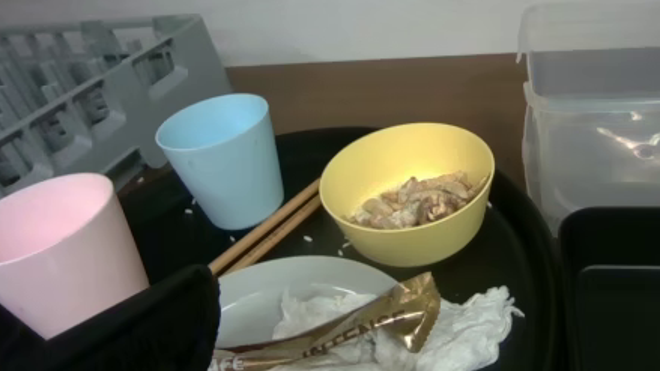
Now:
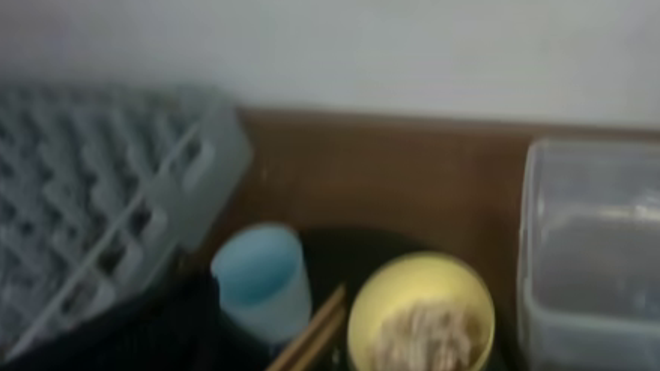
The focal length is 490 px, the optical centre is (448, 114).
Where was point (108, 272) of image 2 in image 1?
[49, 153]
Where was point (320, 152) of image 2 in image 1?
[305, 89]
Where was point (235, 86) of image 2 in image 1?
[217, 42]
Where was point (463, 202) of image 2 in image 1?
[458, 108]
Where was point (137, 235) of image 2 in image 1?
[89, 128]
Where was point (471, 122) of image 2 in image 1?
[464, 55]
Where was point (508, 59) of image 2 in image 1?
out of view
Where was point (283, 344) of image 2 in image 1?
[249, 229]
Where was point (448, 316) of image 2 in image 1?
[443, 183]
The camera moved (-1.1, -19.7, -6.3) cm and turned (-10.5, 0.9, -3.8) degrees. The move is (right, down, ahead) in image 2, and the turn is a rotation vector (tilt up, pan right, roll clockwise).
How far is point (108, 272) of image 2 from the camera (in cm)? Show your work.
Same point in image 1: (49, 153)
Lens distortion: small
With the camera's turn undone = (49, 153) rotated by (10.5, -0.9, 3.8) degrees = (34, 35)
Shift in y = 35 − 272 = -237 px
Pixels from centre = 35 − 114 = -79 px
Depth = (focal length × move down − pixels from centre × move ahead) ÷ shift = (490 × (-19.7) − (-79) × (-6.3)) ÷ (-237) = (-9653 − 497.7) ÷ (-237) = -10150.7 ÷ (-237) = 42.8 cm
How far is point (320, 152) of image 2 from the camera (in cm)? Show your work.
Same point in image 1: (305, 89)
Lens distortion: small
With the camera's turn undone = (305, 89) rotated by (10.5, -0.9, 3.8) degrees = (297, -13)
Shift in y = -13 − 152 = -165 px
Pixels from centre = -13 − 114 = -127 px
Depth = (focal length × move down − pixels from centre × move ahead) ÷ shift = (490 × (-19.7) − (-127) × (-6.3)) ÷ (-165) = (-9653 − 800.1) ÷ (-165) = -10453.1 ÷ (-165) = 63.4 cm
